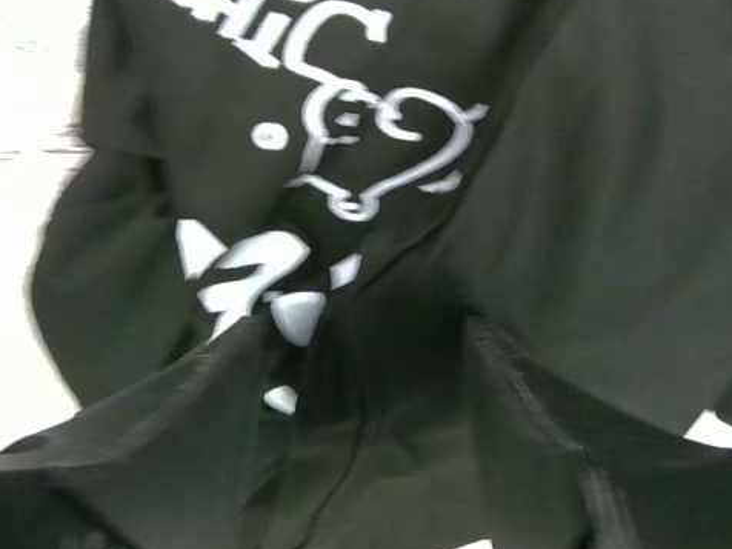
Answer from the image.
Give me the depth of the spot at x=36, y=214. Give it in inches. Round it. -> 8 in
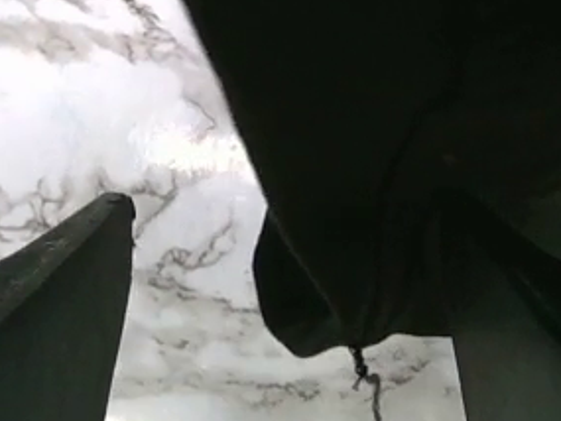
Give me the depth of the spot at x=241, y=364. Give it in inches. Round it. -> 10 in
